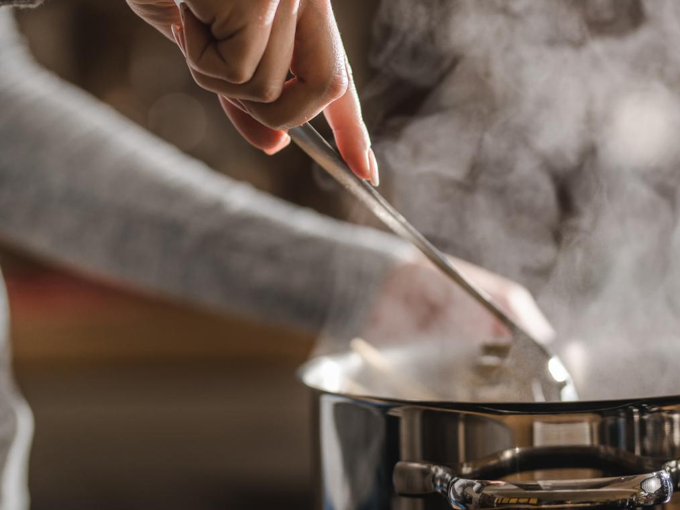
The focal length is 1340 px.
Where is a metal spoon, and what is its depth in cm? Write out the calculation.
Pixel: (378, 206)
Endpoints: (294, 128), (577, 398)
Apparent span = √((577 − 294)² + (398 − 128)²) = 391 px
Physical span ≈ 20.3 cm
Distance = focal length × physical span / apparent span = 1340 × 20.3 / 391 = 69.6 cm
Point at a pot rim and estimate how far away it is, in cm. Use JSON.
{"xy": [548, 404], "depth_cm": 57.6}
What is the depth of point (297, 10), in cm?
59.9
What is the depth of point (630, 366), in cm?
75.3
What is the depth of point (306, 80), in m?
0.614
